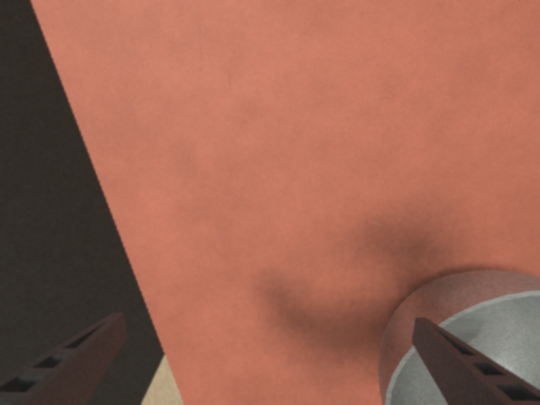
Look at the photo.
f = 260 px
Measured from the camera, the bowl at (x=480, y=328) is 21 cm away.
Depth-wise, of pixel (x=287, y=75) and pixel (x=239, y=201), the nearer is pixel (x=287, y=75).
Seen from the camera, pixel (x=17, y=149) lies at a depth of 40 cm.
